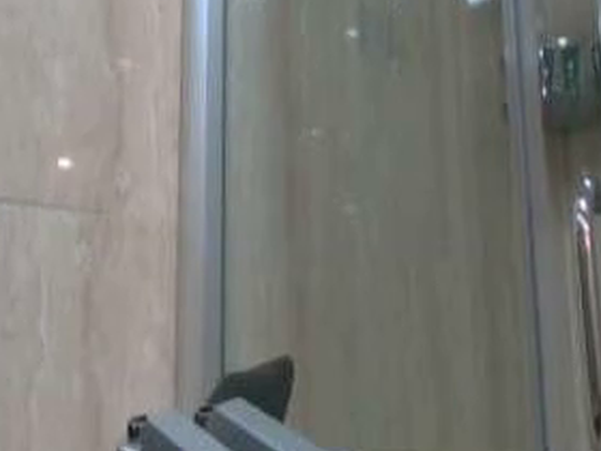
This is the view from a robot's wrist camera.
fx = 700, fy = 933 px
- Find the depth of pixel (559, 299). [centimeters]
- 49.3 cm.
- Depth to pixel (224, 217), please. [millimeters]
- 771 mm.
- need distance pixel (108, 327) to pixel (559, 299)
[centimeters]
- 43.4 cm.
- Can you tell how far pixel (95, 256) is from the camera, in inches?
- 28.2 in.
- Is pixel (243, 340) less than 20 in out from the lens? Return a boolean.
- False
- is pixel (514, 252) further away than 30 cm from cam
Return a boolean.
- True
